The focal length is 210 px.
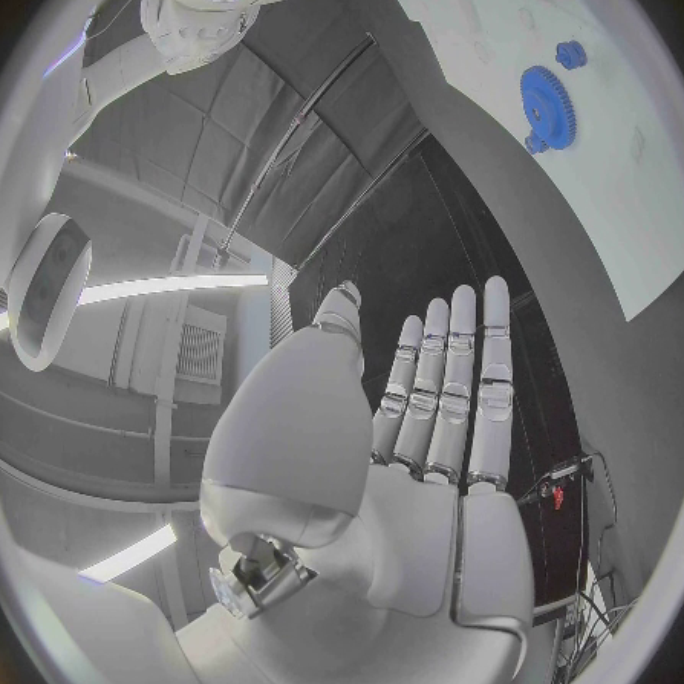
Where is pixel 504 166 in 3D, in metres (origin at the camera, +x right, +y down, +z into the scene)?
(0.249, -0.219, 0.218)

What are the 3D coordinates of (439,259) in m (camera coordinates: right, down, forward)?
(0.370, -0.252, 0.716)

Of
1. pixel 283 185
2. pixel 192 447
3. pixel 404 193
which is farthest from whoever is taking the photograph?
pixel 192 447

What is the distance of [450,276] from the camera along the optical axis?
2.251 ft

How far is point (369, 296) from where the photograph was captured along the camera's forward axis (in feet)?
3.044

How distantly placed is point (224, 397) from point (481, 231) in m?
2.105

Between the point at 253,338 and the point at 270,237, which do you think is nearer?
the point at 270,237

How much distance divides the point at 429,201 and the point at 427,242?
0.162 metres

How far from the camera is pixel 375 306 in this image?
2.958 ft

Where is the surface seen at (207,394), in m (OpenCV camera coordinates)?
(-1.211, 0.371, 1.629)

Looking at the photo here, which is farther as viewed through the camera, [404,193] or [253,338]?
[253,338]

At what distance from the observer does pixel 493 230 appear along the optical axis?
1.923 feet

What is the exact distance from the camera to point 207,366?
1.679m

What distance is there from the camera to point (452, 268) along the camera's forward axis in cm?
68.3

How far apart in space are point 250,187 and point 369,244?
748mm

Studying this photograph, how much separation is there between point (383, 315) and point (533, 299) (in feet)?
1.926

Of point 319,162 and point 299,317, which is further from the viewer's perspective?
point 299,317

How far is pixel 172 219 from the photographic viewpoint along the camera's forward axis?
1.835 meters

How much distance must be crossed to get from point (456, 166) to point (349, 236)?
60.5 cm

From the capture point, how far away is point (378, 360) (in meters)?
0.863

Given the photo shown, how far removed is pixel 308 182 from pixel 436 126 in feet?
2.706

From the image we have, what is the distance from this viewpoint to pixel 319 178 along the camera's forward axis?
1043 mm

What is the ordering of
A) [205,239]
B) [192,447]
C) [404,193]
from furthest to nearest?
1. [205,239]
2. [192,447]
3. [404,193]
